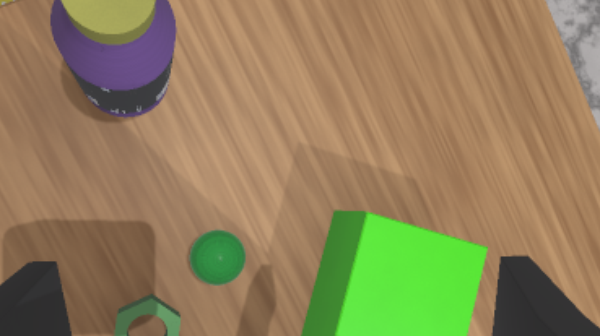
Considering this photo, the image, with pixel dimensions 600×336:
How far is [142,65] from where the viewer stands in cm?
22.4

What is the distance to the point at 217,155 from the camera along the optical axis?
0.327 metres

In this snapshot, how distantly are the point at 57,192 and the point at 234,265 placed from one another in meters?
0.101

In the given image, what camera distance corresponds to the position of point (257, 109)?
335 mm

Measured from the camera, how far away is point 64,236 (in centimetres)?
30.4

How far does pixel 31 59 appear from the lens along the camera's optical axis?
12.05 inches

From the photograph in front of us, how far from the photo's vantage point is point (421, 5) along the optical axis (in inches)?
14.41

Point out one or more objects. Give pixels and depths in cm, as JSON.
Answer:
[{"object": "box", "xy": [392, 301], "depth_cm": 29.0}, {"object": "ball", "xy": [217, 257], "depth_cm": 29.4}, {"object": "bottle", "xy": [114, 28], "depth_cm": 19.1}]

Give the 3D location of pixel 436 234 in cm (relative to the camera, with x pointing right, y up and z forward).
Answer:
(7.3, -3.5, 29.8)

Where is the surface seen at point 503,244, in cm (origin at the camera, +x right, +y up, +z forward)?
(13.6, -5.1, 37.1)

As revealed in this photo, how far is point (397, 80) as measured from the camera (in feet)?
1.176

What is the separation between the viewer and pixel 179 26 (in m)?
0.326
